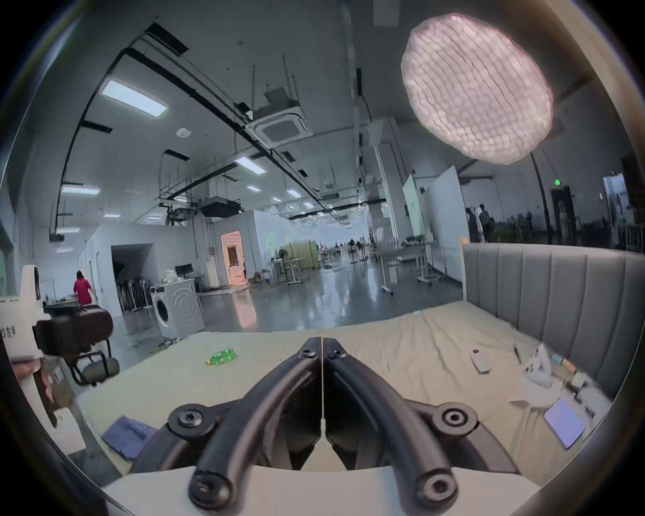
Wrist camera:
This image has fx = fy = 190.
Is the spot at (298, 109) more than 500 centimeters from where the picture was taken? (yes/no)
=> No.
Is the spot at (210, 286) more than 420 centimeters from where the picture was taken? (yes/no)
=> Yes.
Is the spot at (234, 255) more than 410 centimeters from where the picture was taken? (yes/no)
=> Yes.
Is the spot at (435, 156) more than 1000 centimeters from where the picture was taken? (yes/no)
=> No.
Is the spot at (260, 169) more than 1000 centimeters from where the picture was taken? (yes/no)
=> No.
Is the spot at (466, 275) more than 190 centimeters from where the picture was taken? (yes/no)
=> No.
